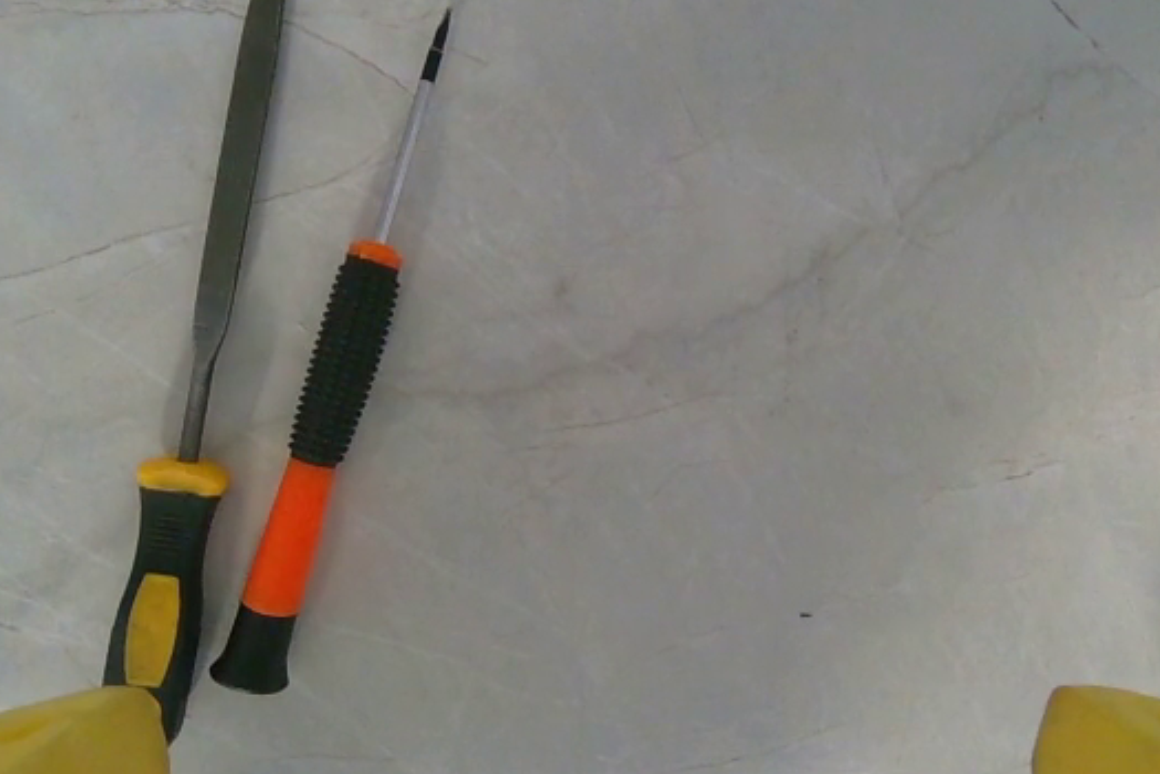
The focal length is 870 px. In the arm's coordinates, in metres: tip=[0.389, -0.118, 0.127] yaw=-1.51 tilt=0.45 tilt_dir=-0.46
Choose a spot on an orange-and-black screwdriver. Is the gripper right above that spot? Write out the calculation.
Orange-and-black screwdriver: at (330, 408)
Spot straight below the gripper: (486, 535)
Gap right in the image ≈ -0.032 m
Gap up in the image ≈ 0.030 m
Image right, in the arm's axes = (cos(yaw), sin(yaw)) = (cos(-1.51), sin(-1.51)) = (0.061, -0.998)
Image up, in the arm's axes = (-sin(yaw), cos(yaw)) = (0.998, 0.061)
Move = gap right × image right + gap up × image up = -0.032 × (0.061, -0.998) + 0.030 × (0.998, 0.061) = (0.028, 0.034) m
Goal = tip + move = (0.389, -0.118) + (0.028, 0.034) = (0.417, -0.084) m
Length of the move = √(0.028² + 0.034²) = 0.044 m
Lined up (within 0.02 m)? 0.044 ≥ 0.02, so no
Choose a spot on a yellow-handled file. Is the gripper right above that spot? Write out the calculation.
Yellow-handled file: at (211, 317)
Spot straight below the gripper: (486, 535)
Gap right in the image ≈ -0.056 m
Gap up in the image ≈ 0.049 m
Image right, in the arm's axes = (cos(yaw), sin(yaw)) = (cos(-1.51), sin(-1.51)) = (0.061, -0.998)
Image up, in the arm's axes = (-sin(yaw), cos(yaw)) = (0.998, 0.061)
Move = gap right × image right + gap up × image up = -0.056 × (0.061, -0.998) + 0.049 × (0.998, 0.061) = (0.045, 0.059) m
Goal = tip + move = (0.389, -0.118) + (0.045, 0.059) = (0.434, -0.059) m
Length of the move = √(0.045² + 0.059²) = 0.074 m
Lined up (within 0.02 m)? 0.074 ≥ 0.02, so no
